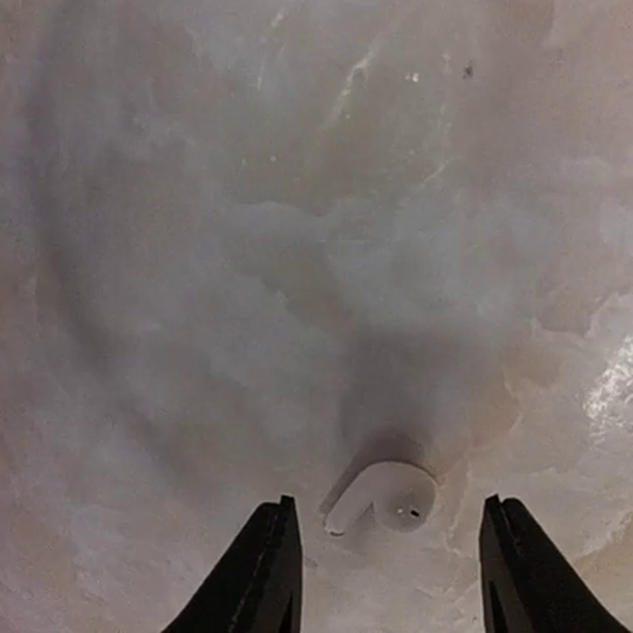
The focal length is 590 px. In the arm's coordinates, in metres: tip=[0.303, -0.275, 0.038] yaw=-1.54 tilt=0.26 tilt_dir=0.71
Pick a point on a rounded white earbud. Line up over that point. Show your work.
Rounded white earbud: pixel (400, 492)
Spot straight below the gripper: (409, 434)
Offset right in the picture ≈ -0.002 m
Offset up in the picture ≈ -0.015 m
Picture right, in the arm's axes = (cos(yaw), sin(yaw)) = (cos(-1.54), sin(-1.54)) = (0.031, -1.000)
Picture up, in the arm's axes = (-sin(yaw), cos(yaw)) = (1.000, 0.031)
Move = offset right × picture right + offset up × picture up = -0.002 × (0.031, -1.000) + (-0.015) × (1.000, 0.031) = (-0.015, 0.002) m
New position = tip + move = (0.303, -0.275) + (-0.015, 0.002) = (0.288, -0.273) m
Distance to move = √((-0.015)² + 0.002²) = 0.015 m
Lined up before the move (within 0.02 m)? 0.015 < 0.02, so yes
